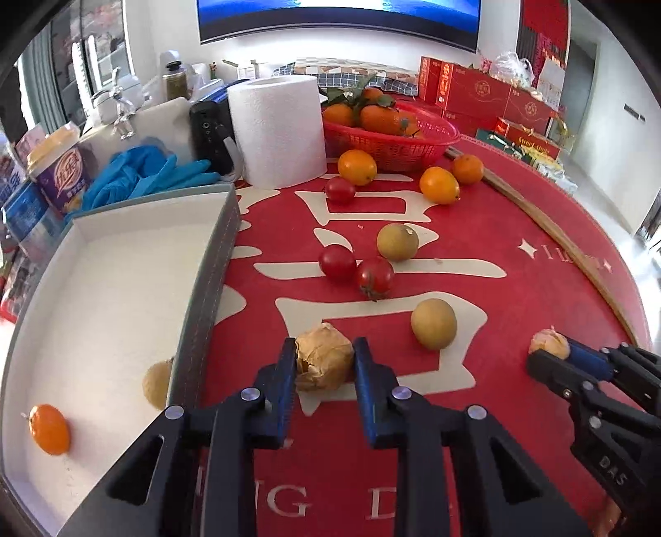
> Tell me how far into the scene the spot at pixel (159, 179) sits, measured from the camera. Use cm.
18.6
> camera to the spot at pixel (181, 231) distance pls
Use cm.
18.6
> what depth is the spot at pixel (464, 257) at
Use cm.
17.2
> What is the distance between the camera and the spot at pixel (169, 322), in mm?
137
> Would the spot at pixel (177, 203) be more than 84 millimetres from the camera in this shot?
Yep.
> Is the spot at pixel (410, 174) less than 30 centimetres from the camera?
Yep.
